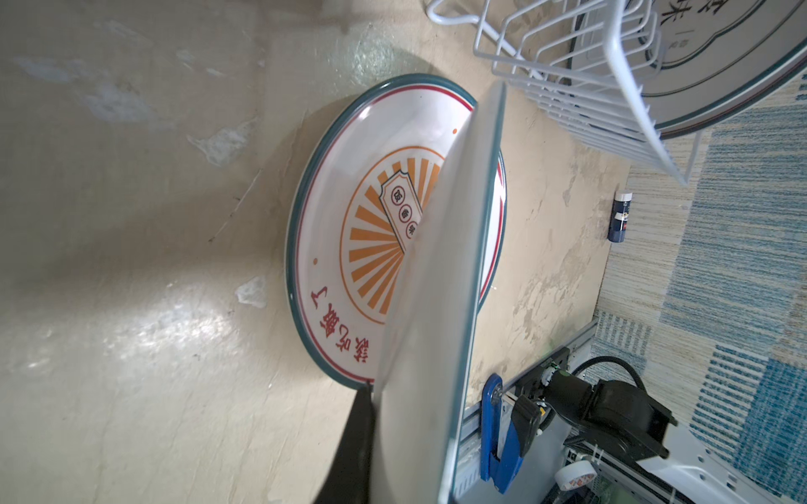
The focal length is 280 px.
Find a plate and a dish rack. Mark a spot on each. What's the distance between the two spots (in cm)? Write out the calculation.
Plate: at (362, 200), depth ≈ 17.4 cm
Dish rack: at (612, 28), depth ≈ 9.2 cm
Gap across the image ≈ 9.8 cm
Depth gap = 17.4 − 9.2 = 8.2 cm
Distance = √(gap across the image² + depth gap²) = √(9.8² + 8.2²) = 12.8 cm
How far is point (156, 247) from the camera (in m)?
0.121
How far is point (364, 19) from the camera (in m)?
0.158
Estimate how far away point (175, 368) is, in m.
0.135
